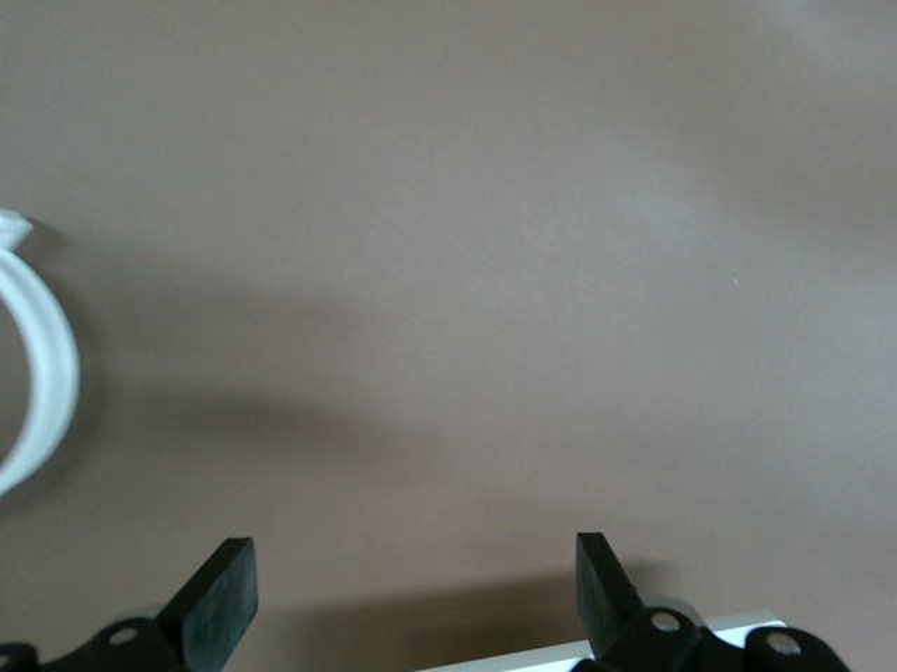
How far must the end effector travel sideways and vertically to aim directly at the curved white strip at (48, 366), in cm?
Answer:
The gripper is lined up with the curved white strip at (48, 366) once it moves 19 cm left and 4 cm up.
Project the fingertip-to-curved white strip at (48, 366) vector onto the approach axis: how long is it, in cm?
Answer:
The forward distance from the fingertips along the gripper's axis to the curved white strip at (48, 366) is 10 cm.
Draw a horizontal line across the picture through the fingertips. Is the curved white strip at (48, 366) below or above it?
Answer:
The curved white strip at (48, 366) appears above the fingertips in the picture.
